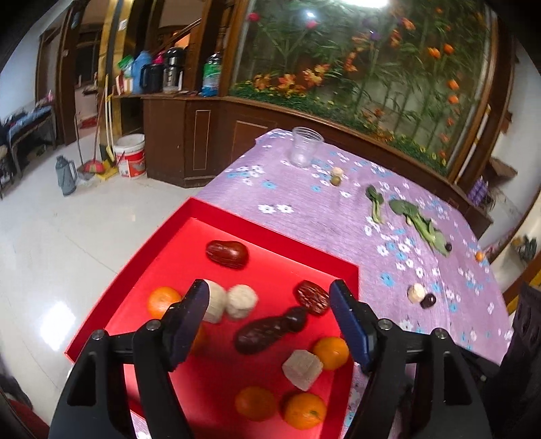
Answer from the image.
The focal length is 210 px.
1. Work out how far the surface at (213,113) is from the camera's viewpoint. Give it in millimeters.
around 1252 mm
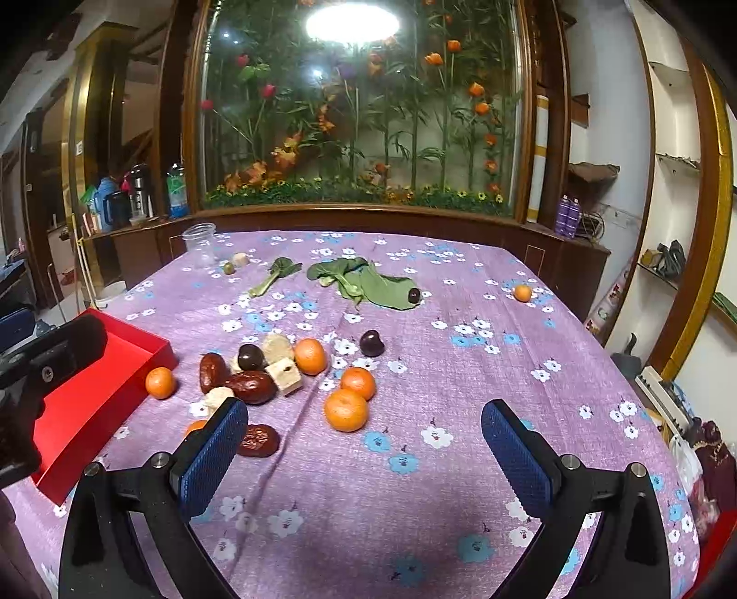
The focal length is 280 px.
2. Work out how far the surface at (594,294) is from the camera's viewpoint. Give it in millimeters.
around 1277 mm
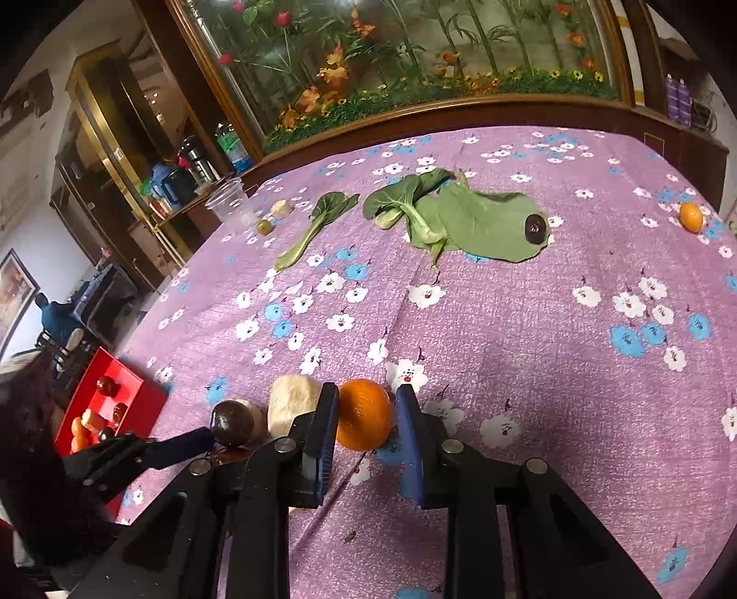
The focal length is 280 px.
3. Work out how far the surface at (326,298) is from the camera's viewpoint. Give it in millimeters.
around 232 mm
